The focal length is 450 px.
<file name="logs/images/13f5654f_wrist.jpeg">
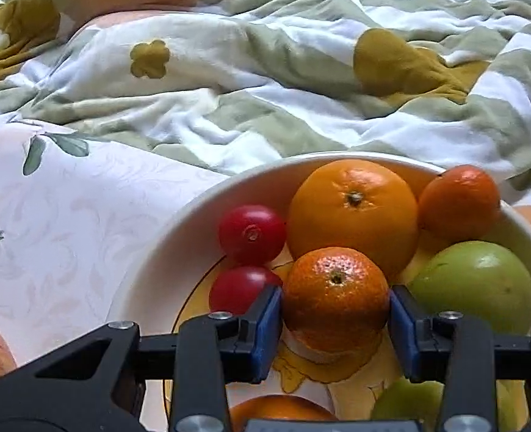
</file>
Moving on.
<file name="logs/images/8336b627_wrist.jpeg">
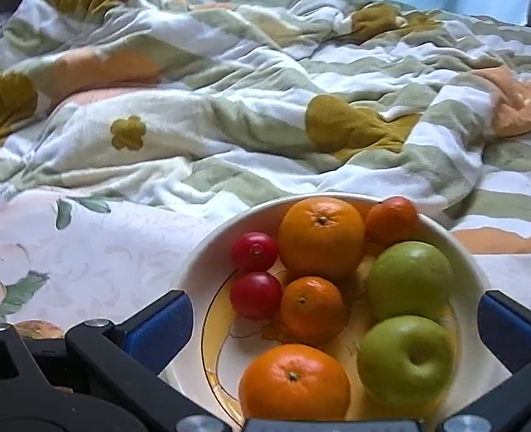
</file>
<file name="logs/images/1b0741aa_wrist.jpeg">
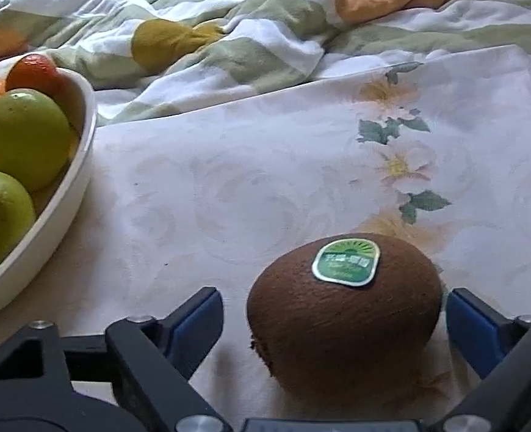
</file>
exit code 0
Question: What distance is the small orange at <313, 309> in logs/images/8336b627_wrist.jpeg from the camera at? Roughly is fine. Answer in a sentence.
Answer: It's 26 cm away.

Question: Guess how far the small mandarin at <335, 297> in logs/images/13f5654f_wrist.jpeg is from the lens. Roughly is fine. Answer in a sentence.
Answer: It's about 12 cm away.

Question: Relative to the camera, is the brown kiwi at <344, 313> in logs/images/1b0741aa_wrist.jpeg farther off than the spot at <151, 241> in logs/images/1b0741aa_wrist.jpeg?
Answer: no

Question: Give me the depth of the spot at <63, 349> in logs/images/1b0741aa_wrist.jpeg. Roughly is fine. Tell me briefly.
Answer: 8 cm from the camera.

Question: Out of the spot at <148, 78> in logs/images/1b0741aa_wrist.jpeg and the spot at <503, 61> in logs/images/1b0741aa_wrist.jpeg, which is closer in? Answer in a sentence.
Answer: That's the spot at <503, 61> in logs/images/1b0741aa_wrist.jpeg.

